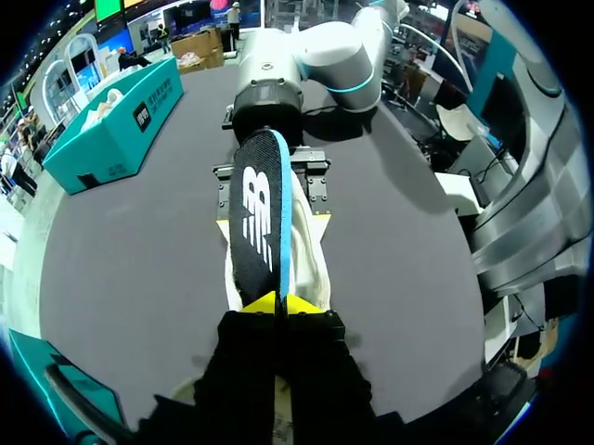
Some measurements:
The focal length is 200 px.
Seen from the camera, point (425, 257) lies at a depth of 24cm.
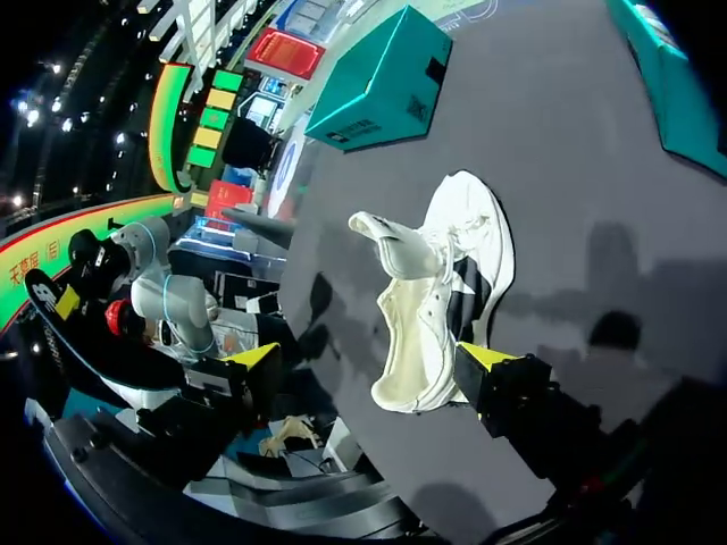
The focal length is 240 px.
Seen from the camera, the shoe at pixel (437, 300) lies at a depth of 20cm.
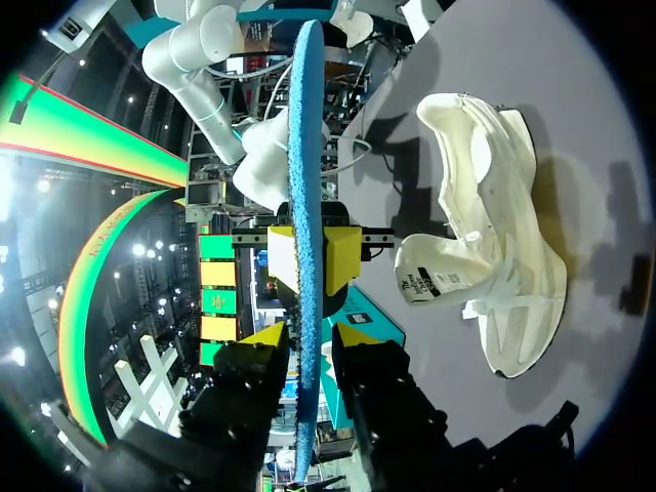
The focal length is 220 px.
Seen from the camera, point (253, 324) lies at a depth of 687cm.
